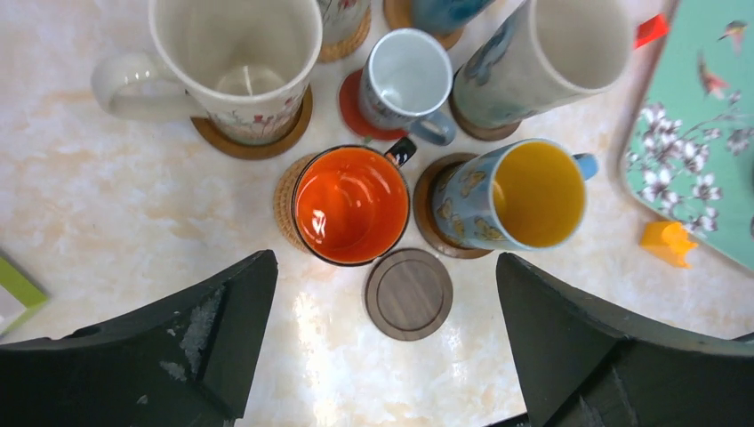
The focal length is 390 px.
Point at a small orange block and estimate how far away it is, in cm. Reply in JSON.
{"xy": [666, 244], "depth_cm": 43.4}
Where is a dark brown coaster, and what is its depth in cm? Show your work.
Position in the image: (409, 285)
Edges: (409, 249), (409, 340)
Apparent size = 340 - 249 = 91 px
Real size ~ 8.8 cm
Distance = focal length * real size / apparent size = 390 * 8.8 / 91 = 37.7 cm
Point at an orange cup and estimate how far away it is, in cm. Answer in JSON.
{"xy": [352, 189], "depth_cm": 35.9}
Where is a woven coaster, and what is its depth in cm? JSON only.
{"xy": [333, 52], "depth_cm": 37.3}
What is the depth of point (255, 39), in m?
0.291
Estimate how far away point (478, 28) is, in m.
0.420
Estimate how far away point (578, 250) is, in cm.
43.7
